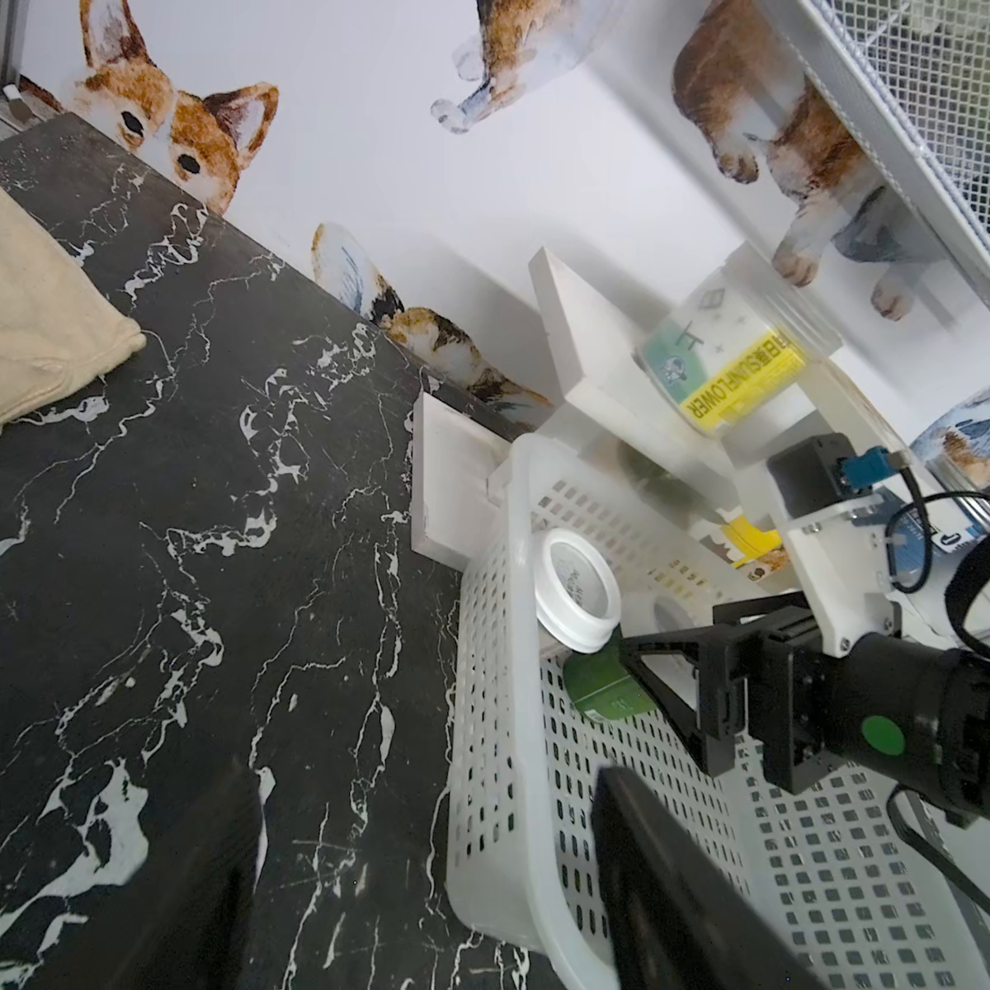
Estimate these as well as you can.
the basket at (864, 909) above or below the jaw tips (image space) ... below
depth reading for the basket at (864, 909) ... 35.9 cm
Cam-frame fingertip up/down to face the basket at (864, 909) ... down
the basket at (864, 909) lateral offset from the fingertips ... right by 28.1 cm
